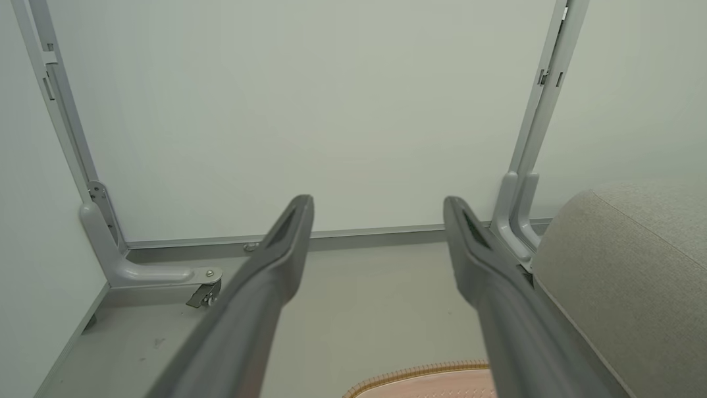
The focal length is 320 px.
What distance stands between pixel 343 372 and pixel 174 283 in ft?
1.211

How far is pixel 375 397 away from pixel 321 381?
0.178m

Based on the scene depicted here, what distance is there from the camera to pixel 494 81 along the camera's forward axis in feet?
2.241

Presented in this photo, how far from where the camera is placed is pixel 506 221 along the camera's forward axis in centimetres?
85.1

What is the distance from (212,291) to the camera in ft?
2.176

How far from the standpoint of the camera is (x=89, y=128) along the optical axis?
0.594 m

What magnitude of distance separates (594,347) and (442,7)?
2.140 ft

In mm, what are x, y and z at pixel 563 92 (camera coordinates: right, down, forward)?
(492, -249, 718)

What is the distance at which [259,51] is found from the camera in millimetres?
580

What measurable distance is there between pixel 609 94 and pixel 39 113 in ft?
3.673

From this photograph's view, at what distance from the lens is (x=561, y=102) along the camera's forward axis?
2.399 ft

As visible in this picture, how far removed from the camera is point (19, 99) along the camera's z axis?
1.366 ft

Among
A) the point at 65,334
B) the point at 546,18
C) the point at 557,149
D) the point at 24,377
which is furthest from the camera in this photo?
the point at 557,149

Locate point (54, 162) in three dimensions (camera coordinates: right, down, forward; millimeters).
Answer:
(-448, -55, 483)

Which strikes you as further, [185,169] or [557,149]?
[557,149]

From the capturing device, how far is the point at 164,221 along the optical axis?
0.719m

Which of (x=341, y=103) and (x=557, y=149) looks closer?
(x=341, y=103)

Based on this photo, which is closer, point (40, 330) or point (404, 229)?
point (40, 330)

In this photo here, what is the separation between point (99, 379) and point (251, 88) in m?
0.568

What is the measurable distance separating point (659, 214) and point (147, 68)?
870mm

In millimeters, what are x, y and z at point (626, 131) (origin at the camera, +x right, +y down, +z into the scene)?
(724, -179, 798)

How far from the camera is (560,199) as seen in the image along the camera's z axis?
880 millimetres

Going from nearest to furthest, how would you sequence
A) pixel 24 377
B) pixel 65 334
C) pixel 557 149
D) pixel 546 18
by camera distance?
pixel 24 377 < pixel 65 334 < pixel 546 18 < pixel 557 149
